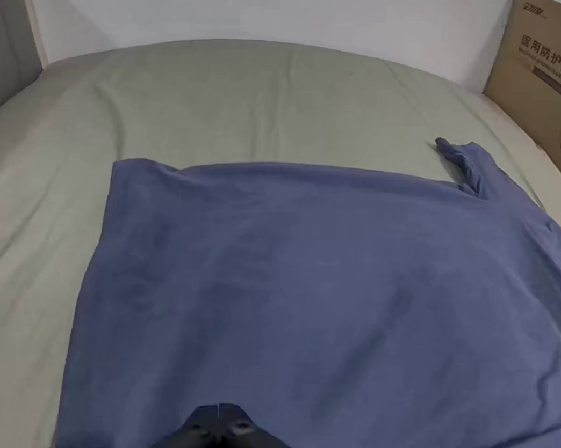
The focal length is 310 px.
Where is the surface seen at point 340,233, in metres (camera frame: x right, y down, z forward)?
(0.054, 0.008, 0.274)

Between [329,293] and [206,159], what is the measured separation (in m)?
0.195

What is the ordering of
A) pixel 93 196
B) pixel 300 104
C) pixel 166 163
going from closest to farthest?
pixel 93 196 < pixel 166 163 < pixel 300 104

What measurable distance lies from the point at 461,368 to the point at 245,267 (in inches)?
7.39

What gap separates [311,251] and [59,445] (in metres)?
0.232

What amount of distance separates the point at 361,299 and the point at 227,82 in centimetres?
43.8

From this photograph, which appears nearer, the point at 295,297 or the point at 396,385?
the point at 396,385

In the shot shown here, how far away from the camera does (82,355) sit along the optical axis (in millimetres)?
156

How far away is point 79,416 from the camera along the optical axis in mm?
127

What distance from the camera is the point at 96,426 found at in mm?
126

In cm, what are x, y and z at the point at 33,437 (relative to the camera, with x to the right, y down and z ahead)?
(-14.7, 12.7, 11.0)

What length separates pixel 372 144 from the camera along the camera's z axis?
0.409 meters

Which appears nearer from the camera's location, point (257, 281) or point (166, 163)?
point (257, 281)

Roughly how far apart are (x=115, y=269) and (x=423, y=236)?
284 mm

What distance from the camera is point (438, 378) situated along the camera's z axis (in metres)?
0.187

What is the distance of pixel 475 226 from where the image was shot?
1.069 ft

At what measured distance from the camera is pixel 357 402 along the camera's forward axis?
168 mm

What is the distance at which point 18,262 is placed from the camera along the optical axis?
0.644ft

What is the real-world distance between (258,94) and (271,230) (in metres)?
0.307

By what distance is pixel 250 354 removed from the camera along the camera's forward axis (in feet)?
0.595

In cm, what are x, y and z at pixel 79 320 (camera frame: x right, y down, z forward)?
(-13.9, 6.4, 17.3)

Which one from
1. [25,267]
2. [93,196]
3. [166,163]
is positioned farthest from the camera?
[166,163]

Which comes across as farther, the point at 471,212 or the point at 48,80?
the point at 48,80
